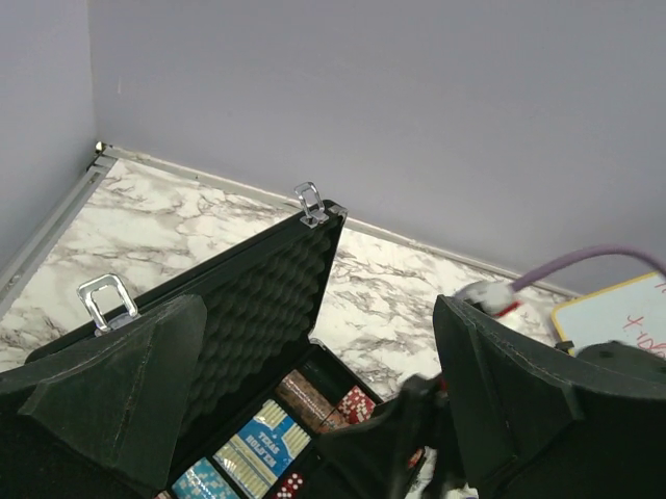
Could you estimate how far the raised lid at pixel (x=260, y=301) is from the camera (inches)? 16.0 in from the camera.
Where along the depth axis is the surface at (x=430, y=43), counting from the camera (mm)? Looks like 572 mm.
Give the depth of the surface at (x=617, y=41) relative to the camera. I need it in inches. It's about 21.9 in away.
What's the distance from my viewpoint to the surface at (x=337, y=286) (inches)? 26.7 in or so.
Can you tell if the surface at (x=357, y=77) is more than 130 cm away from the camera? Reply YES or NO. NO
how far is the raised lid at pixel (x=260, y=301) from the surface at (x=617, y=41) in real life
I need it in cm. Best guess: 59.5 cm.
